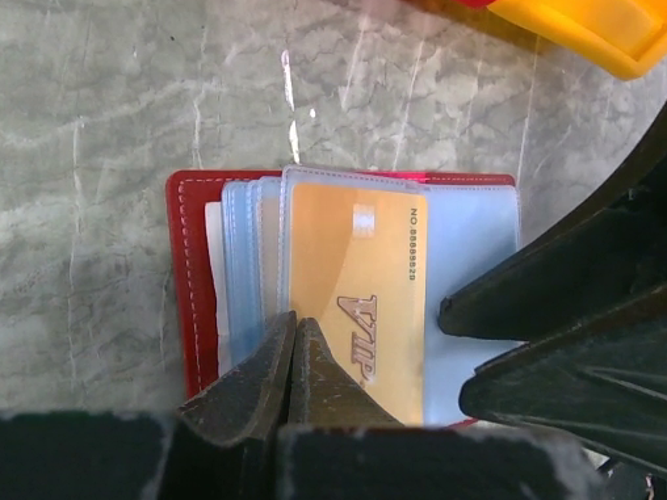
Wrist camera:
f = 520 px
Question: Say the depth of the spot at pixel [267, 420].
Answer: 7.5 centimetres

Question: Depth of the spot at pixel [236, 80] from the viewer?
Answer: 15.5 centimetres

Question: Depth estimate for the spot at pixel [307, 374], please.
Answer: 9.7 centimetres

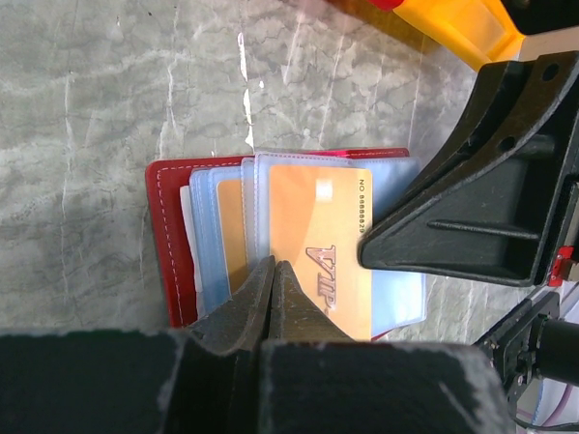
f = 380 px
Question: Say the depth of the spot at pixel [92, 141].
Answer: 11.6 centimetres

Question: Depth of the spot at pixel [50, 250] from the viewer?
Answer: 10.9 centimetres

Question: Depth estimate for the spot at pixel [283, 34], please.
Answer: 16.8 centimetres

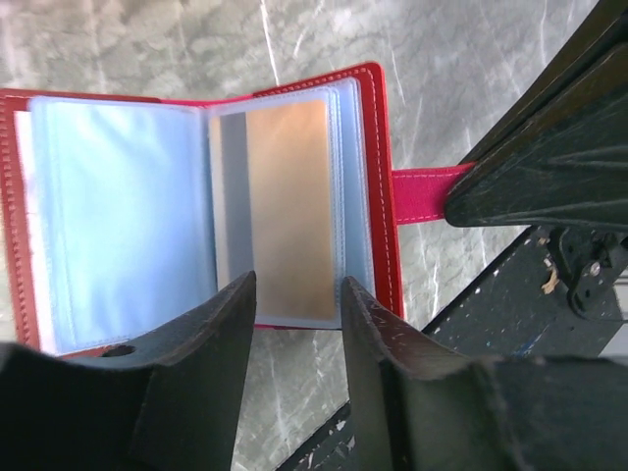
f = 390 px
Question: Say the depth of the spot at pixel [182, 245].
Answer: 16.2 centimetres

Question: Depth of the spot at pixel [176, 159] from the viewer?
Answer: 16.0 centimetres

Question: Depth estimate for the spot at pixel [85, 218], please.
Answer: 14.4 centimetres

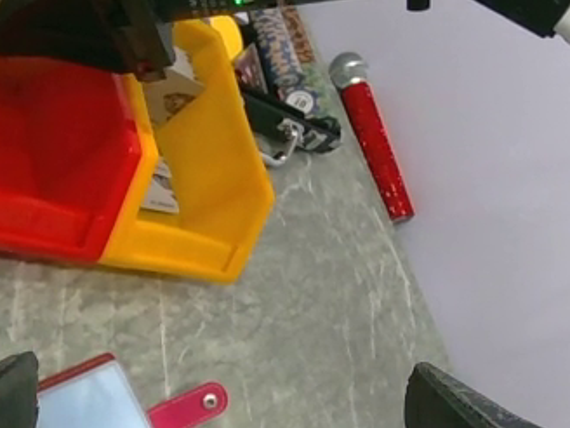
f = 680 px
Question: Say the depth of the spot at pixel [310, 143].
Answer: 69.3 centimetres

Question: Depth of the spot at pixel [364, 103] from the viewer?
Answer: 89.2 centimetres

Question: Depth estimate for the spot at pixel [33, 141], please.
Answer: 40.3 centimetres

